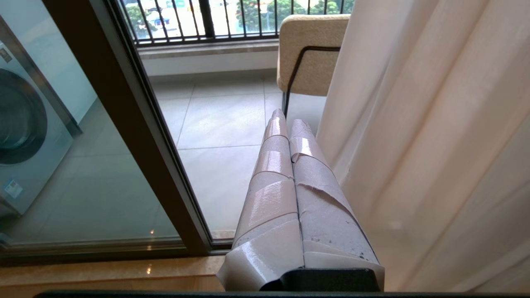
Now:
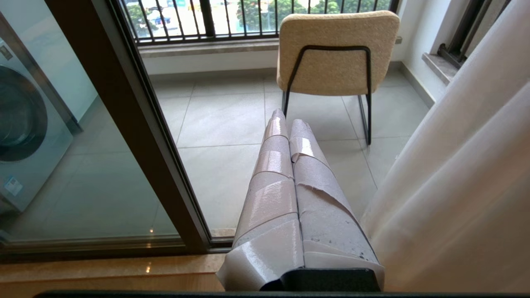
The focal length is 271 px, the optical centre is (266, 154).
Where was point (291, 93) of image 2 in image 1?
[291, 94]
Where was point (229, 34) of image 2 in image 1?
[229, 35]
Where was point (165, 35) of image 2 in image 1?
[165, 37]
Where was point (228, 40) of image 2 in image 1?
[227, 41]
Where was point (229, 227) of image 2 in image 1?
[230, 229]
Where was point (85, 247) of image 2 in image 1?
[85, 249]
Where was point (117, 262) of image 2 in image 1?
[117, 264]
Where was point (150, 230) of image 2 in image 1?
[151, 232]
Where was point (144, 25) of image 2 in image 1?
[143, 26]
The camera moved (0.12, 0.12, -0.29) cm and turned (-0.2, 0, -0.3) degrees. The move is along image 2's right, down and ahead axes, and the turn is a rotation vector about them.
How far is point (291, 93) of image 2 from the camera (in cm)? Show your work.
Same point in image 1: (291, 94)
Lens distortion: small
With the camera's turn undone = (291, 94) rotated by (0.2, 0, 0.3) degrees = (291, 93)
Shift in x = 291 - 291 = 0 px, too small to triangulate
Depth by eye: about 209.9 cm
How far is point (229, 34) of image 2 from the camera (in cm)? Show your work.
Same point in image 1: (229, 35)
Lens distortion: small
With the camera's turn undone = (229, 35) rotated by (0.2, 0, 0.3) degrees = (230, 34)
Shift in x = 230 - 229 = 1 px, too small to triangulate
Depth by eye: about 217.8 cm
